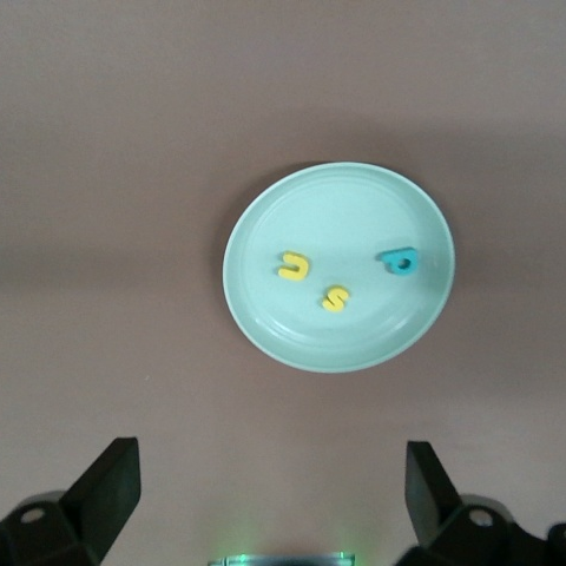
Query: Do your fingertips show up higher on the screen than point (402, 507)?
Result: Yes.
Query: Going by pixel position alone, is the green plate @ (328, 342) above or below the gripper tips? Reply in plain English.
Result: The green plate @ (328, 342) appears above the gripper tips in the photo.
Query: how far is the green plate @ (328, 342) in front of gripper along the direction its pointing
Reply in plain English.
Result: The fingertips would come level with the green plate @ (328, 342) after a forward move of 270mm.
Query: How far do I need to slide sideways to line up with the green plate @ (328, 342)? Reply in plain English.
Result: To line the gripper up with the green plate @ (328, 342), it needs to move 34mm right.
